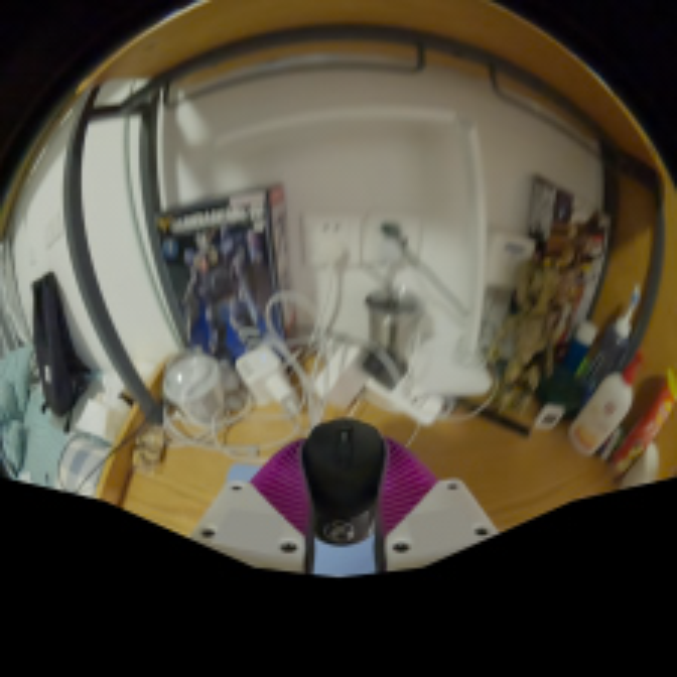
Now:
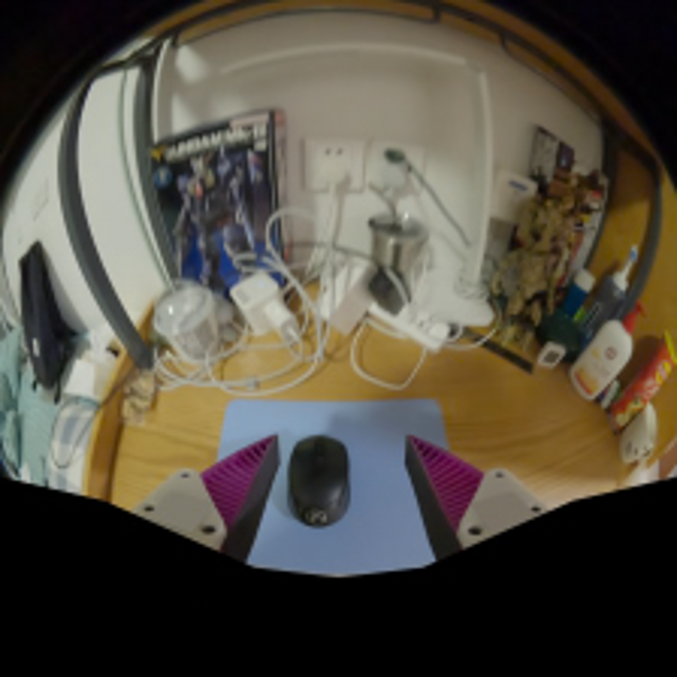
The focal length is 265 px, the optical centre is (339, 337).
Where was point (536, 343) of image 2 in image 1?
[534, 406]
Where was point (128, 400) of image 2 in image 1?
[138, 451]
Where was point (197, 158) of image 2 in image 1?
[201, 234]
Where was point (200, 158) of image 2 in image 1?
[204, 235]
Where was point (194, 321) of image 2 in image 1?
[201, 391]
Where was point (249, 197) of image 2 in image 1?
[250, 276]
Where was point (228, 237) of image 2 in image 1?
[233, 310]
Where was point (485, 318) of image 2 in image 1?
[482, 386]
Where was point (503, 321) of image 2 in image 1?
[500, 389]
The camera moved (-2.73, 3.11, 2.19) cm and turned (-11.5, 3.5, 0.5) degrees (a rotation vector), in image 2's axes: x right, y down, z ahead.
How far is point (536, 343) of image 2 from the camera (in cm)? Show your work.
In image 1: (534, 406)
Lens distortion: too large to triangulate
Estimated depth: about 37.6 cm
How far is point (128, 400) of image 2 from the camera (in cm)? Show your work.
In image 1: (138, 451)
Lens distortion: too large to triangulate
Estimated depth: about 27.8 cm
